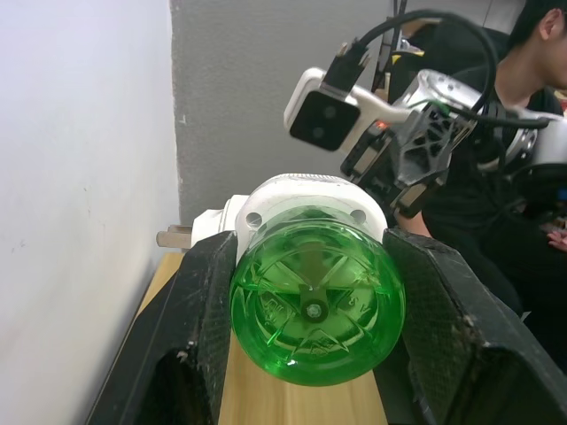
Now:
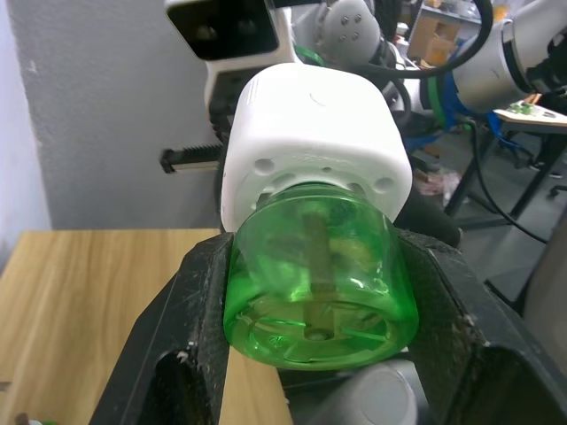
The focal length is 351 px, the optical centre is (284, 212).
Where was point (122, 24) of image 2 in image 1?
[255, 81]
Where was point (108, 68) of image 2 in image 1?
[240, 118]
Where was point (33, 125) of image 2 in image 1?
[179, 166]
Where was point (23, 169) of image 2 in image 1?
[169, 202]
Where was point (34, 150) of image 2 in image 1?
[177, 186]
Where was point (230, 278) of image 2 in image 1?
on the gripper
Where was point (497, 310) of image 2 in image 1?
on the gripper
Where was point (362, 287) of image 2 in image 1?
moved
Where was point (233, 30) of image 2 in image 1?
moved
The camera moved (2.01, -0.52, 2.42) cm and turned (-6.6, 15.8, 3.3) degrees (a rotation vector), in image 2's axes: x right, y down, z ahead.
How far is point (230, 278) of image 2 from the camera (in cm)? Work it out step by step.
Same point in image 1: it moves with the camera, so can't triangulate
Depth ≈ 7.9 cm
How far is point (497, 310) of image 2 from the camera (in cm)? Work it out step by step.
Same point in image 1: it moves with the camera, so can't triangulate
Depth ≈ 6.2 cm
